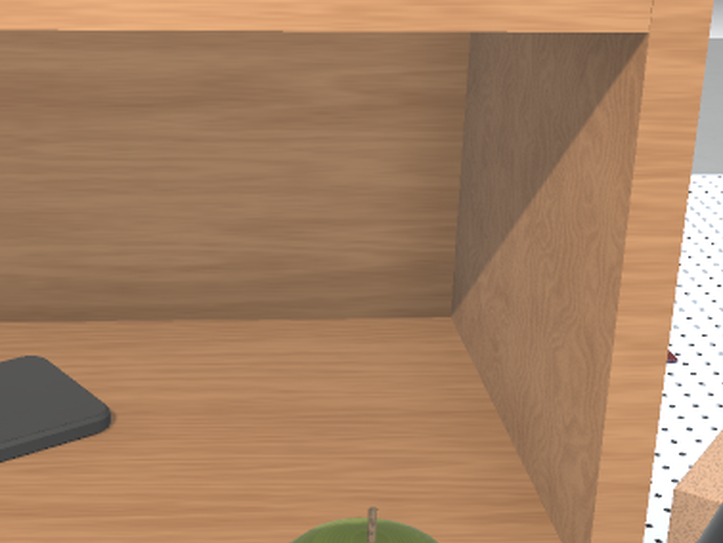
Q1. For the log: distance between the surface at [243, 236] and the surface at [672, 217]? Tell me briefly.
A1. ~269 mm

Q2. What's the range from the camera to the surface at [672, 217]? Tell me briefly.
A2. About 422 mm.

Q3. Measure the surface at [597, 48] to the surface at [620, 280], straight line. Tell me briefly.
A3. Around 75 mm.

Q4. Relative to the surface at [109, 490], how far back does the surface at [243, 236] sit? Answer in a sentence.
A4. That's about 138 mm.

Q5. Looking at this photo, is the surface at [620, 280] farther from the camera than the surface at [400, 100]? Write 1 for yes and 0 for no.
A5. 0

Q6. I'd like to know which is nearer the camera: the surface at [526, 440] or the surface at [597, 48]. Tell me briefly.
A6. The surface at [597, 48].

